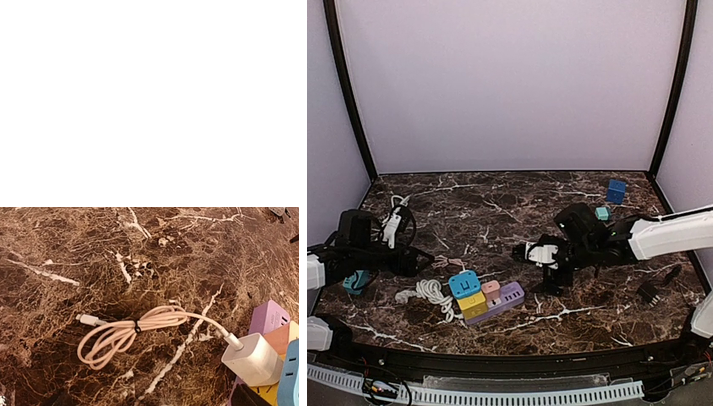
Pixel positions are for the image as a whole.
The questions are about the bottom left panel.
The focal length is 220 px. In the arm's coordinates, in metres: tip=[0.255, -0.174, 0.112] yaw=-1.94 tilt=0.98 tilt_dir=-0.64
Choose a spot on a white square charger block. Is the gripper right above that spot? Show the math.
White square charger block: pixel (252, 359)
Where the gripper would land: (112, 398)
Offset right in the image ≈ 0.097 m
Offset up in the image ≈ 0.025 m
Image right, in the arm's axes = (cos(yaw), sin(yaw)) = (cos(-1.94), sin(-1.94)) = (-0.361, -0.933)
Image up, in the arm's axes = (-sin(yaw), cos(yaw)) = (0.933, -0.361)
Move = offset right · image right + offset up · image up = 0.097 · (-0.361, -0.933) + 0.025 · (0.933, -0.361) = (-0.012, -0.100) m
New position = tip + move = (0.255, -0.174) + (-0.012, -0.100) = (0.243, -0.274) m
Distance to move = √((-0.012)² + (-0.100)²) = 0.101 m
Lined up (within 0.02 m)? 0.101 ≥ 0.02, so no
